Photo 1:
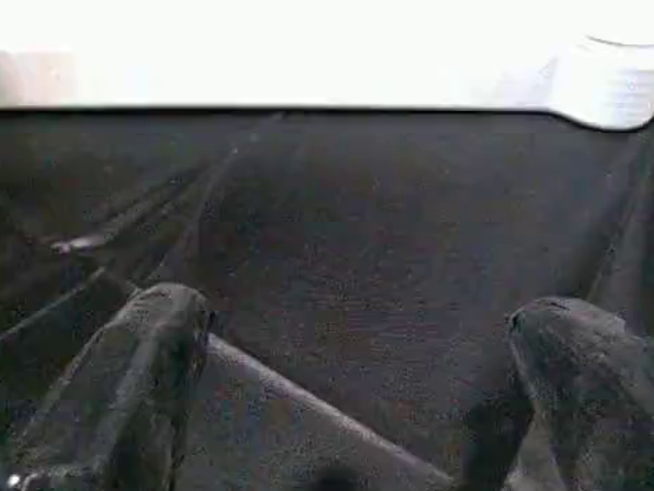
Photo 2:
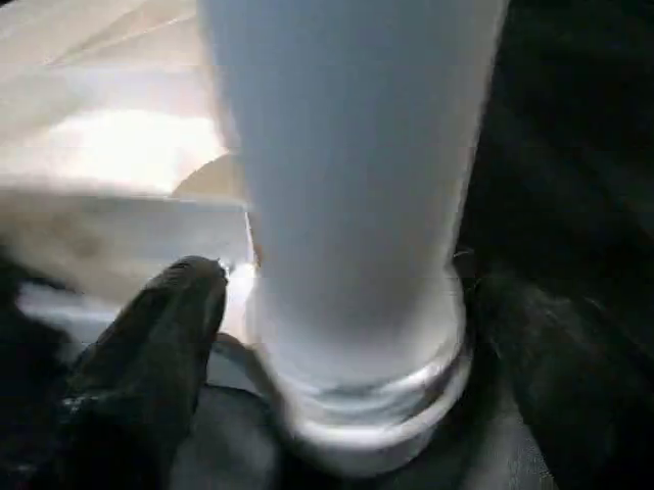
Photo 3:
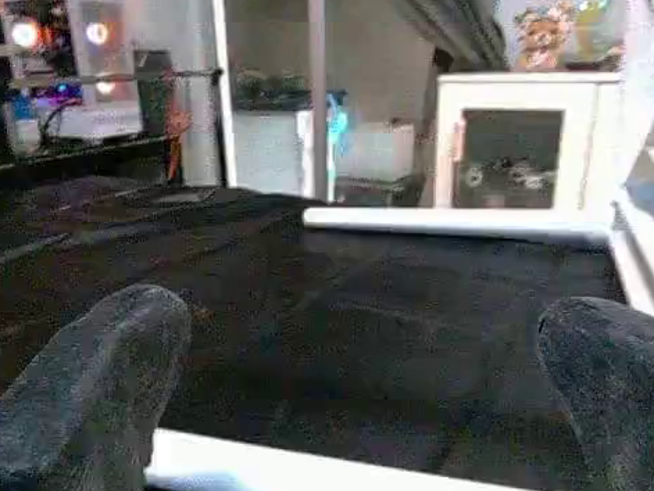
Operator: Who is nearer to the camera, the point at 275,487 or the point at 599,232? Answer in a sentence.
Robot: Comparing the point at 275,487 and the point at 599,232, the smaller distance from the camera belongs to the point at 275,487.
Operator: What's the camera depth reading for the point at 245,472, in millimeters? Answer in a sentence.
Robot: Relative to the camera, the point at 245,472 sits at a depth of 257 mm.
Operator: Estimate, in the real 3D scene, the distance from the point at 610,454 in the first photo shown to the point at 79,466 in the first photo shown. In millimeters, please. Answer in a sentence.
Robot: As the crow flies, the point at 610,454 in the first photo shown to the point at 79,466 in the first photo shown is 71 mm.
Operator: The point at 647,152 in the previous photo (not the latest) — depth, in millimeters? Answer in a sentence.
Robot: Seen from the camera, the point at 647,152 in the previous photo (not the latest) lies at a depth of 218 mm.
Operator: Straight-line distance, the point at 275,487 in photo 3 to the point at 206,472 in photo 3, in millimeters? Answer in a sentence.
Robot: The 3D distance between the point at 275,487 in photo 3 and the point at 206,472 in photo 3 comes to 36 mm.
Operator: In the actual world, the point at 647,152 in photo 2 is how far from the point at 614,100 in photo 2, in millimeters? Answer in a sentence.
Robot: The distance of the point at 647,152 in photo 2 from the point at 614,100 in photo 2 is about 62 mm.
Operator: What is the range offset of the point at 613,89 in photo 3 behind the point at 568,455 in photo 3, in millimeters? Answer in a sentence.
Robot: Measured from the camera, the point at 613,89 in photo 3 sits behind the point at 568,455 in photo 3 by 782 mm.
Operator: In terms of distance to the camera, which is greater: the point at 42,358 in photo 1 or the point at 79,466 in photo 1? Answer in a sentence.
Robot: Comparing the point at 42,358 in photo 1 with the point at 79,466 in photo 1, the object at greater depth is the point at 42,358 in photo 1.
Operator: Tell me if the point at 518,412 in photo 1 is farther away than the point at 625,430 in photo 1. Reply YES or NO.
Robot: YES.
